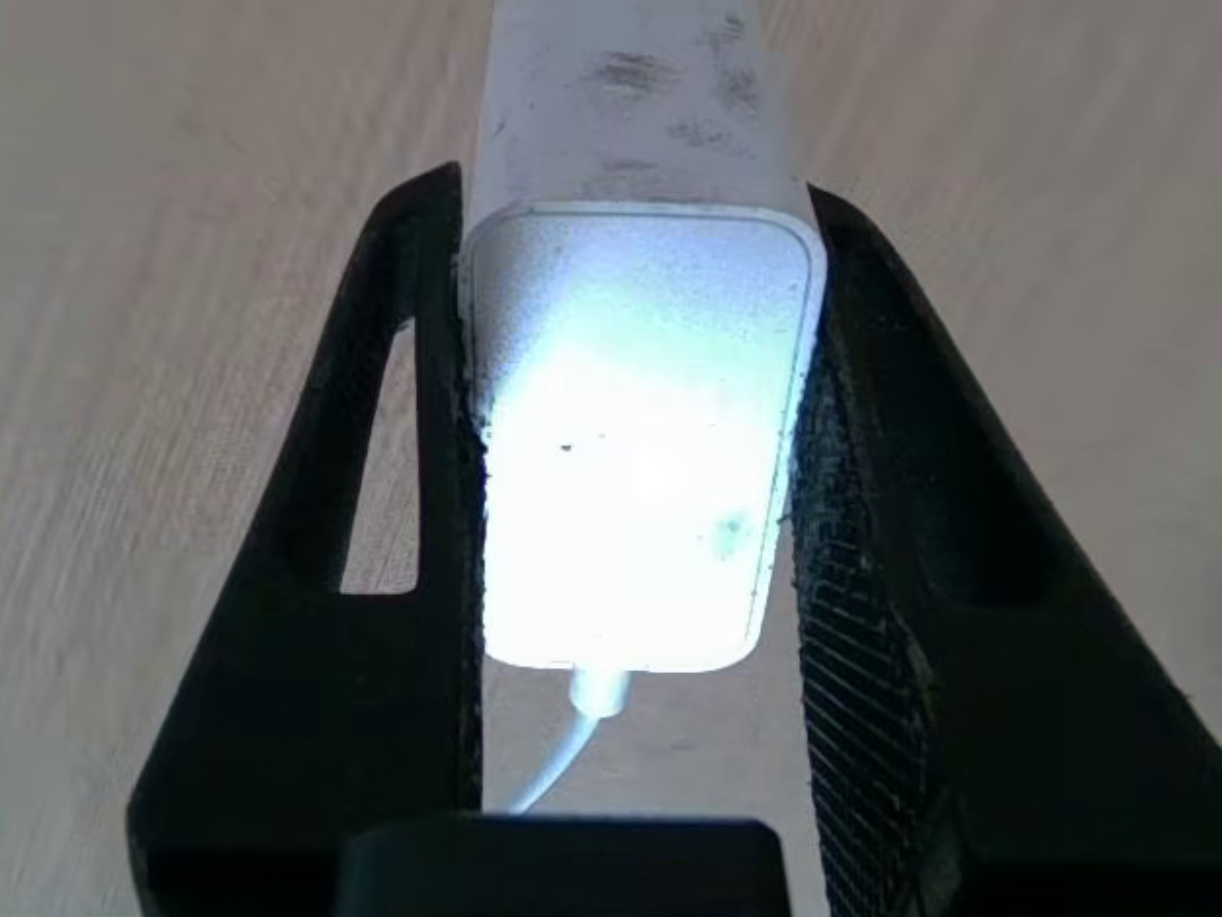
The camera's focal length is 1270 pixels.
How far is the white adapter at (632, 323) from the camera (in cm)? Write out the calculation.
Real size ≈ 2.8 cm
Endpoints: (468, 323), (816, 323)
Size in the image = 816 - 468 = 348 px
Depth = focal length * real size / size in the image = 1270 * 2.8 / 348 = 10.2 cm
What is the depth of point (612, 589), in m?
0.117
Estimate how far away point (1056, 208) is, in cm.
19.4
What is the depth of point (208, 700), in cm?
7.4
